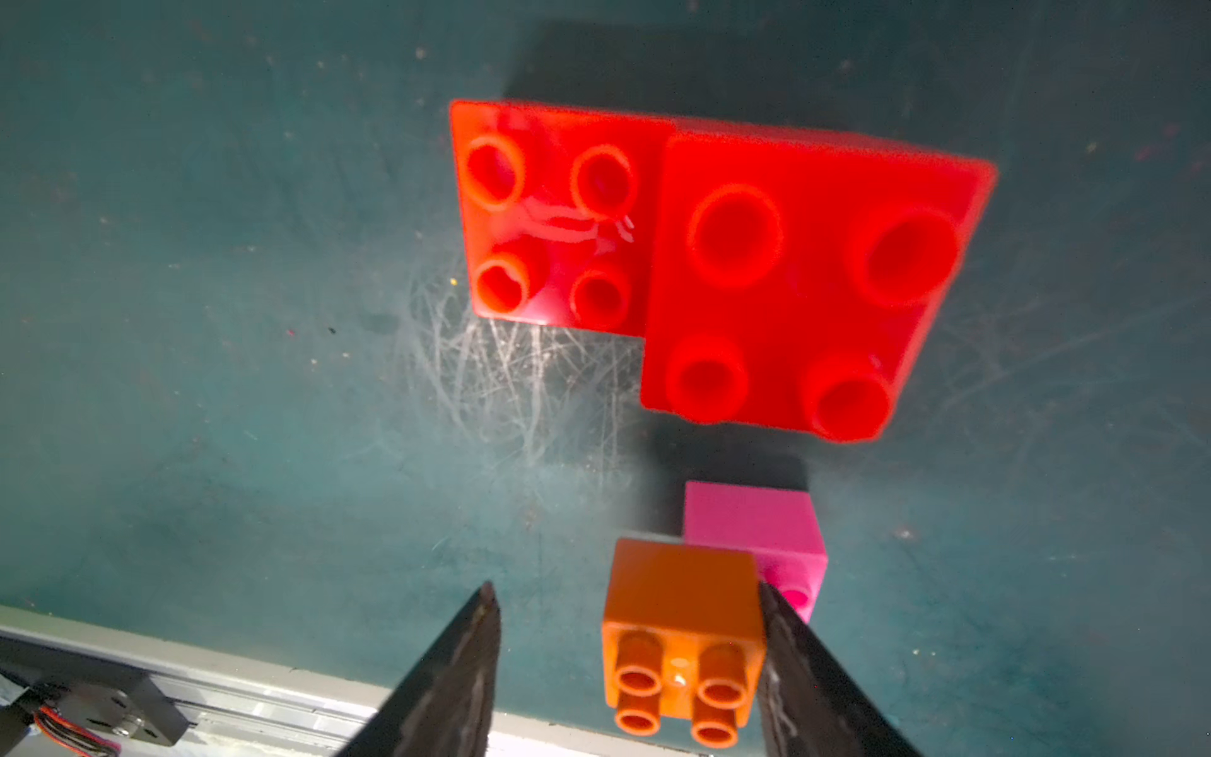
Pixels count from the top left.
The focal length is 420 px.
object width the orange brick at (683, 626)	31 mm
